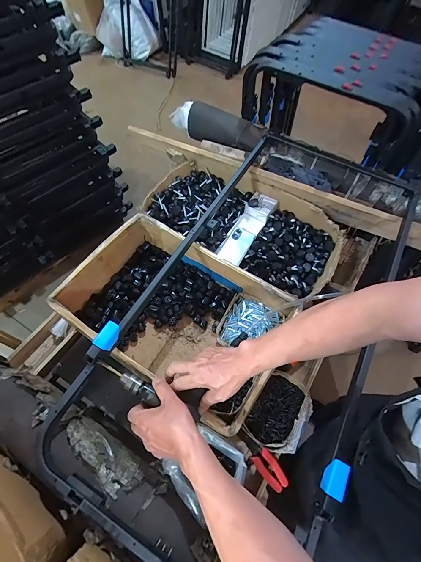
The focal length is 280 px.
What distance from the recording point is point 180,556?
45.5cm

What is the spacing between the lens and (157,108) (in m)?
2.425

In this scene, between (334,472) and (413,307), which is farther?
(334,472)

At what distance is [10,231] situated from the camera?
3.928 feet

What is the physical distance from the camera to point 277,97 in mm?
1149

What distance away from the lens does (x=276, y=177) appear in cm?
89.7

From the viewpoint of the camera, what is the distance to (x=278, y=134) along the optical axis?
921mm

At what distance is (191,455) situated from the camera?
1.432 ft

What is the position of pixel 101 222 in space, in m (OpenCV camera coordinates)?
(-0.614, -0.328, 1.602)

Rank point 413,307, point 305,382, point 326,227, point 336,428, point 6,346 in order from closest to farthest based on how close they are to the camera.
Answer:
point 413,307
point 336,428
point 305,382
point 326,227
point 6,346

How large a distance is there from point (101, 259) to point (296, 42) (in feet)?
3.150

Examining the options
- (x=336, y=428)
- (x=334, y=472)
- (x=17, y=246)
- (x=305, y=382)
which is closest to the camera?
(x=334, y=472)

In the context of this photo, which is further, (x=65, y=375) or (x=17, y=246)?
(x=17, y=246)

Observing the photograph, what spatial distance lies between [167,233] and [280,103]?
814 mm

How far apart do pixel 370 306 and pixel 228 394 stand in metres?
0.288

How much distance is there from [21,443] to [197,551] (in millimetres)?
357

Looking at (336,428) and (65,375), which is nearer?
(336,428)

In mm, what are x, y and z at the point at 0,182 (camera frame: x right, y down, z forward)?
(-824, -386, 1115)

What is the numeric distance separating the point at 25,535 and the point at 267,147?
3.574 ft

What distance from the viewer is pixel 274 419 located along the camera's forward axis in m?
0.696

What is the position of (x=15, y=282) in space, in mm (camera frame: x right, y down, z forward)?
(-1045, 8, 1522)

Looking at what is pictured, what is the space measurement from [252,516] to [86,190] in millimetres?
1957

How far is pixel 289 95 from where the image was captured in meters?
1.335
